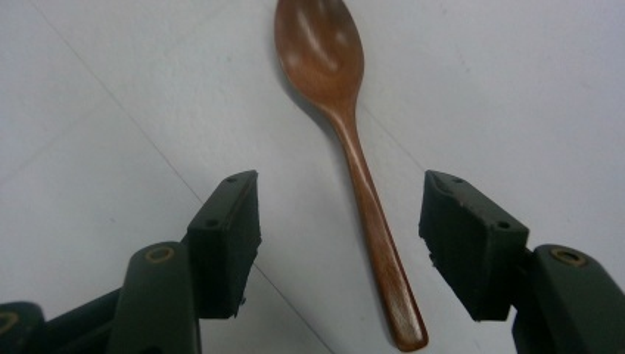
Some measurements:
In this image, the depth of the surface at (550, 31) is roughly 175 millimetres.
In this image, the depth of the smooth brown wooden spoon at (345, 148) is roughly 156 millimetres.
The scene depth at the surface at (310, 121) is 165 millimetres.
Along the camera's viewing axis, the surface at (242, 337) is 154 millimetres out.
In this image, the depth of the surface at (55, 251) is roughly 156 millimetres.
The distance between the lens and the surface at (115, 37) is 168 millimetres.
Checking the surface at (241, 149) against the surface at (535, 258), the one with less depth is the surface at (535, 258).
